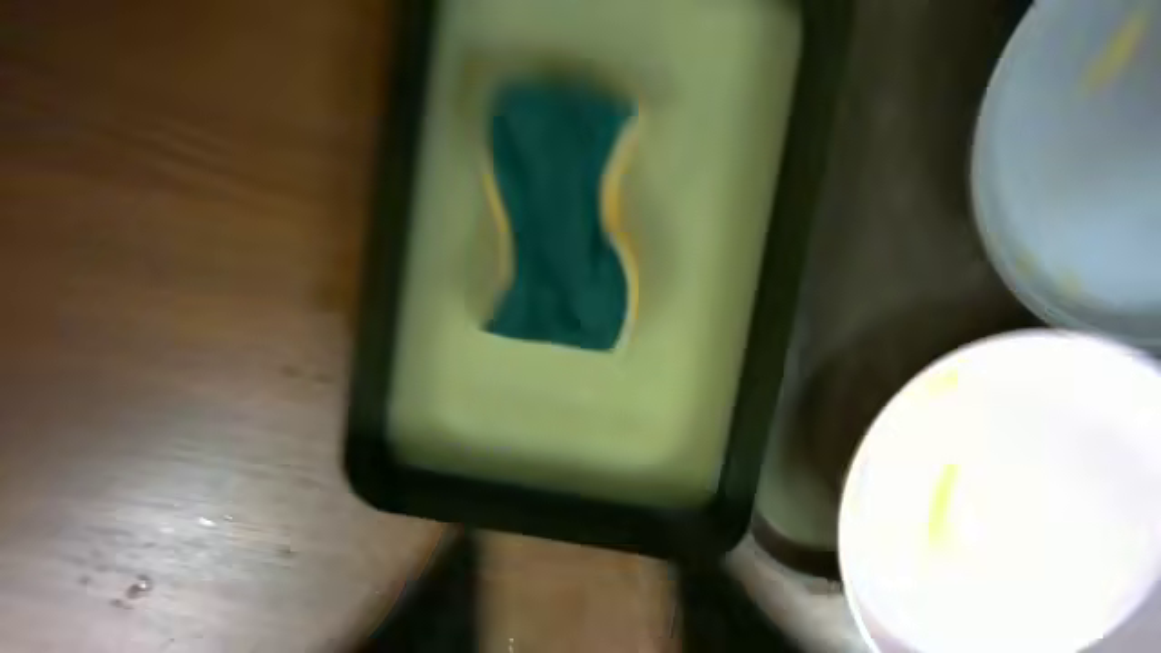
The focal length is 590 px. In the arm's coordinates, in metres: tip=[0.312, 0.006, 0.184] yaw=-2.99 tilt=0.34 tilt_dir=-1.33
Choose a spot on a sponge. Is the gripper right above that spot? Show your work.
Sponge: pixel (554, 209)
Spot straight below the gripper: (593, 359)
Gap right in the image: about -0.017 m
Gap up in the image: about 0.065 m
Image right, in the arm's axes = (cos(yaw), sin(yaw)) = (cos(-2.99), sin(-2.99)) = (-0.989, -0.151)
Image up, in the arm's axes = (-sin(yaw), cos(yaw)) = (0.151, -0.989)
Move = gap right * image right + gap up * image up = -0.017 * (-0.989, -0.151) + 0.065 * (0.151, -0.989) = (0.027, -0.062) m
Target = tip + move = (0.312, 0.006) + (0.027, -0.062) = (0.339, -0.056) m
Length of the move = sqrt(0.027^2 + (-0.062)^2) = 0.068 m
Lined up (within 0.02 m)? 0.068 >= 0.02, so no
